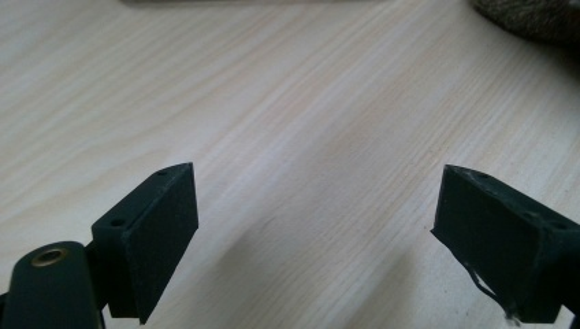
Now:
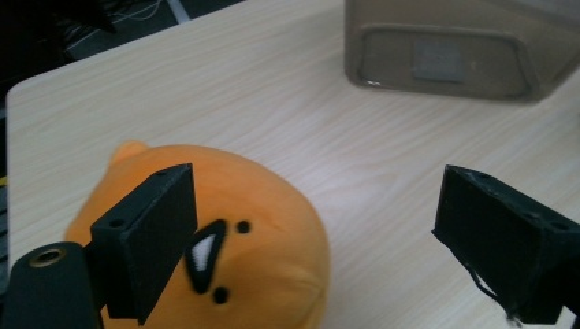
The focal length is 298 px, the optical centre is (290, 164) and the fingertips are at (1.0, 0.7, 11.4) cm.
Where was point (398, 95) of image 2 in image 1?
[195, 9]
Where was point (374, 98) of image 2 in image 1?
[154, 19]
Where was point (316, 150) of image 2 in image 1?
[32, 127]
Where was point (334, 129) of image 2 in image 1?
[72, 85]
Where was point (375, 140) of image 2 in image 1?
[143, 92]
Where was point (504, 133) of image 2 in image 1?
[354, 45]
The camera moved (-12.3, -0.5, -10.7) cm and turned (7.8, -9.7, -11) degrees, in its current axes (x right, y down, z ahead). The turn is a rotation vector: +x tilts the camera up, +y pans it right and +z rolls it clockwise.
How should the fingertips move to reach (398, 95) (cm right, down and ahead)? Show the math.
Same point in image 1: (195, 9)
Lens distortion: small
Without the rotation = (195, 9) rotated by (-7.8, 9.7, 11) degrees = (276, 52)
Parallax in x = 276 - 398 = -122 px
Pixels from centre = 276 - 290 = -14 px
Depth = (focal length * move right - pixels from centre * move ahead) / parallax = (298 * (-12.3) - (-14) * (-10.7)) / (-122) = (-3665.4 - 149.8) / (-122) = -3815.2 / (-122) = 31.3 cm
Right of the camera ~ 11.5 cm
Down from the camera ~ -7.3 cm
Offset = (right, down, depth) - fingertips = (11.5, -7.3, 31.3) - (1.0, 0.7, 11.4) = (10.5, -8.0, 19.9) cm
Would closing now pinch that exact spot? no
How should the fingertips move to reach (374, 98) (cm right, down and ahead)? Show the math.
Same point in image 1: (154, 19)
Lens distortion: small
Without the rotation = (154, 19) rotated by (-7.8, 9.7, 11) degrees = (239, 56)
Parallax in x = 239 - 374 = -135 px
Pixels from centre = 239 - 290 = -51 px
Depth = (focal length * move right - pixels from centre * move ahead) / parallax = (298 * (-12.3) - (-51) * (-10.7)) / (-135) = (-3665.4 - 545.7) / (-135) = -4211.1 / (-135) = 31.2 cm
Right of the camera = (x - centre x) * depth / focal length = (374 - 290) * 31.2 / 298 = 8.8 cm
Down from the camera = (y - centre y) * depth / focal length = (98 - 164) * 31.2 / 298 = -6.9 cm
Offset = (right, down, depth) - fingertips = (8.8, -6.9, 31.2) - (1.0, 0.7, 11.4) = (7.8, -7.6, 19.8) cm
Would closing now pinch that exact spot? no
